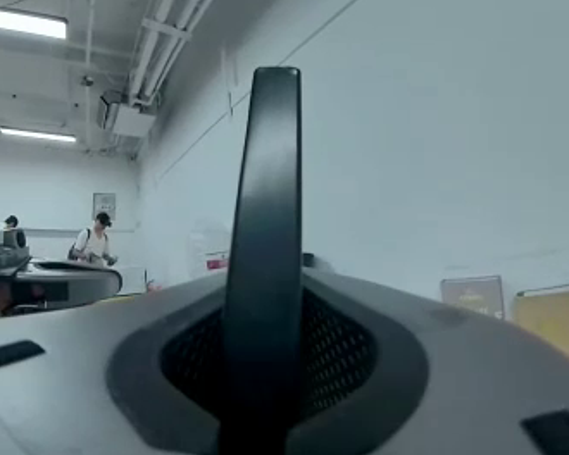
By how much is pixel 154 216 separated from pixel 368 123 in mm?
3918

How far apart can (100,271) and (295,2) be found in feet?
5.08

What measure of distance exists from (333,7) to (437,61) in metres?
0.61

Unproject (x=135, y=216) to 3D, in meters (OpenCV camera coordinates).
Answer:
(-3.347, -0.104, 5.467)

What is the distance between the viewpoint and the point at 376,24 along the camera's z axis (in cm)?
76.4

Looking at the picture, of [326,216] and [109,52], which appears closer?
[326,216]

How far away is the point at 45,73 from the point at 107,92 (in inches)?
47.23

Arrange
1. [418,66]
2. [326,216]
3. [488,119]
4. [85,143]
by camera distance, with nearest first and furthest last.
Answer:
[488,119]
[418,66]
[326,216]
[85,143]

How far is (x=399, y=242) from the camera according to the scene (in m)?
0.88

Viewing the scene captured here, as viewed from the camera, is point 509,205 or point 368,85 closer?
point 509,205

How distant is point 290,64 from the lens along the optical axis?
3.872 ft

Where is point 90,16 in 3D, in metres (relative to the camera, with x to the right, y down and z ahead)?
(-1.593, -1.565, 1.293)

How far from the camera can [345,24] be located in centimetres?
86.9

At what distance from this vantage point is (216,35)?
1869 mm

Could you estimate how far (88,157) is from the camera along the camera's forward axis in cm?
480.9

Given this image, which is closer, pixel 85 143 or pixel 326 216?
pixel 326 216

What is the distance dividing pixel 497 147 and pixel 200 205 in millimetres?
2187

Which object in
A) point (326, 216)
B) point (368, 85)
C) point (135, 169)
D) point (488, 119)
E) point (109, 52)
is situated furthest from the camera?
point (135, 169)

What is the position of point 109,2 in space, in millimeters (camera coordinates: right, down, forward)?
(-1913, -2243, 1714)

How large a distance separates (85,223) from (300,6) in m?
5.85

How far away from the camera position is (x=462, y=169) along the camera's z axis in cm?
66.9

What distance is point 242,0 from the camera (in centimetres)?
149.6

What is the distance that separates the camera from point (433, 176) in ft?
2.45
